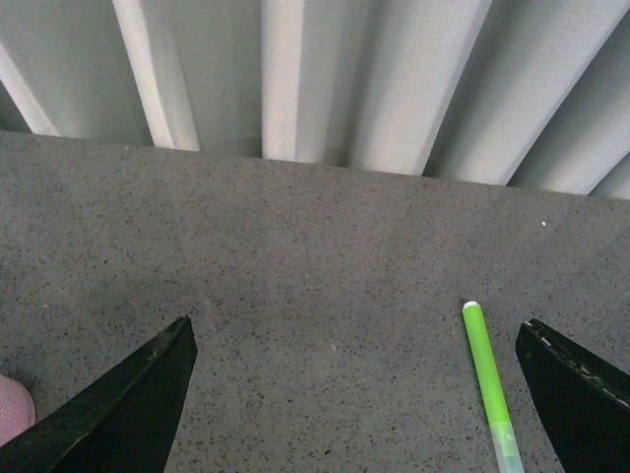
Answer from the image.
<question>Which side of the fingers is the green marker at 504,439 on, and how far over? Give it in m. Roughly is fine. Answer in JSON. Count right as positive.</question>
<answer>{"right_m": 0.12}</answer>
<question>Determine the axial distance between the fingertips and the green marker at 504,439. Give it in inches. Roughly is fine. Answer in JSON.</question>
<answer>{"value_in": 3}</answer>
